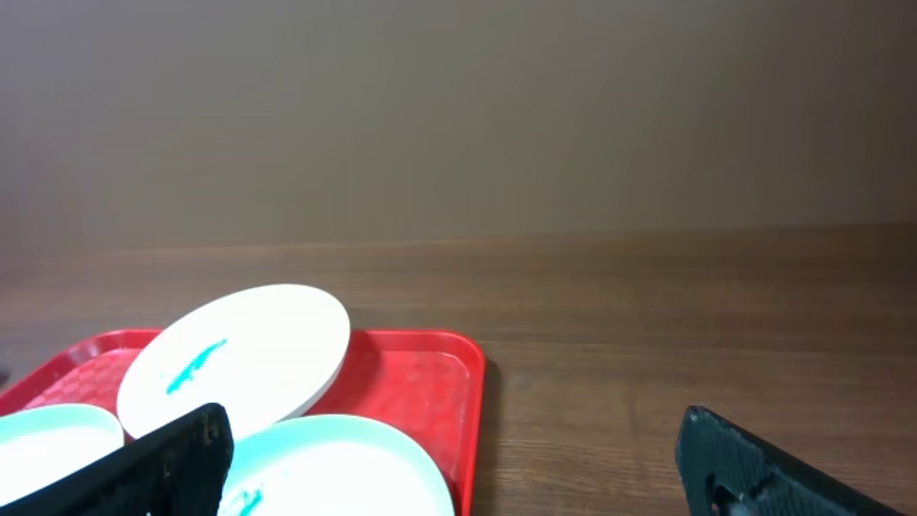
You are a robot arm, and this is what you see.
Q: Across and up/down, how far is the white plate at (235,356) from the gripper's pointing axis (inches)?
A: left: 7.8; down: 7.1
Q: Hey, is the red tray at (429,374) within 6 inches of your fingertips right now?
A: no
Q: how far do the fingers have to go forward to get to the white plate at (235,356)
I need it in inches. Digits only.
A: 10.5
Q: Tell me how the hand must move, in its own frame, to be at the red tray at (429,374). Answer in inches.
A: left: 0.9; down: 6.9; forward: 9.3
